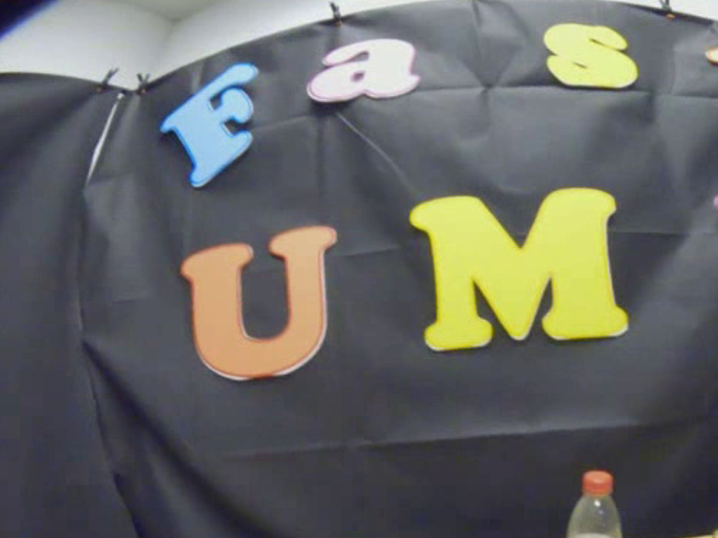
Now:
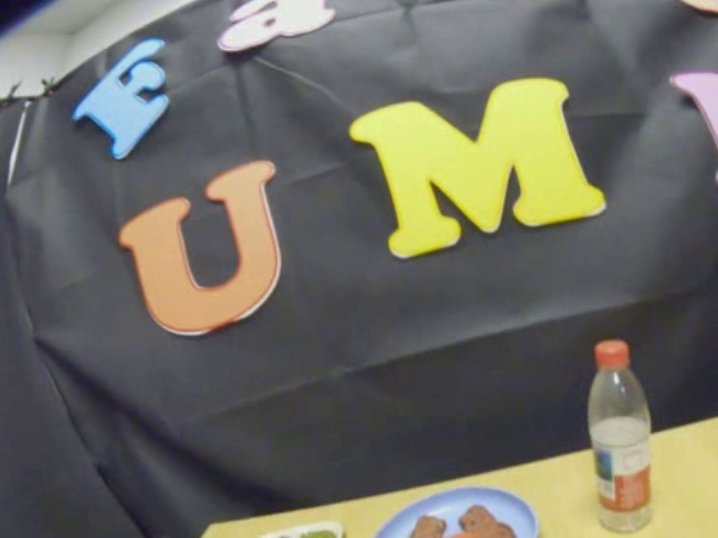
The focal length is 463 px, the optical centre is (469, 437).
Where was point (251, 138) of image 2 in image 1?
[320, 199]
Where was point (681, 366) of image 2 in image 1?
[668, 487]
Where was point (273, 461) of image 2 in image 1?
[280, 509]
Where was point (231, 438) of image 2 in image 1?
[246, 481]
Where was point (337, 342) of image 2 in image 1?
[362, 415]
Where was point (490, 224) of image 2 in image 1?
[520, 332]
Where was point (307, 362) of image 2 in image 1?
[331, 428]
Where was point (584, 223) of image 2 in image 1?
[604, 341]
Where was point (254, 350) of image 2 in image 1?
[285, 406]
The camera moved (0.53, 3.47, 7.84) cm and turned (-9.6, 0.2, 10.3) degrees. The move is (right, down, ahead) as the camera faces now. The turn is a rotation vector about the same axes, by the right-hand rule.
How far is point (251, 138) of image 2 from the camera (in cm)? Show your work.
Match in image 1: (320, 199)
Lens distortion: too large to triangulate
Depth by eye ≈ 56.0 cm
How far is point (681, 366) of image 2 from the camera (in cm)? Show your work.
Match in image 1: (668, 487)
Lens distortion: too large to triangulate
Depth by eye ≈ 75.2 cm
